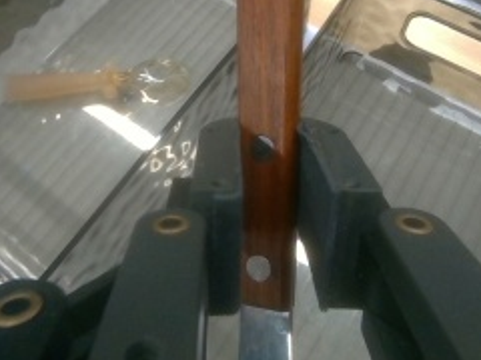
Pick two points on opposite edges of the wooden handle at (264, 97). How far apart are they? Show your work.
Physical span ≈ 1.2 cm
Endpoints: (239, 97), (299, 97)
Span in pixels = 299 − 239 = 60 px
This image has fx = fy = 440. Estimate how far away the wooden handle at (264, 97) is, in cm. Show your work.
Depth = focal length × physical span ÷ span in pixels = 440 × 1.2 ÷ 60 = 8.8 cm
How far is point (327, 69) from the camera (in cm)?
30.4
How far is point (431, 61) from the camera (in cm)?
28.4
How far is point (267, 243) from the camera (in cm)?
9.0
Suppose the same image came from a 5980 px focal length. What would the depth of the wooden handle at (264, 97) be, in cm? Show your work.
Depth = focal length × physical span ÷ span in pixels = 5980 × 1.2 ÷ 60 = 119.6 cm
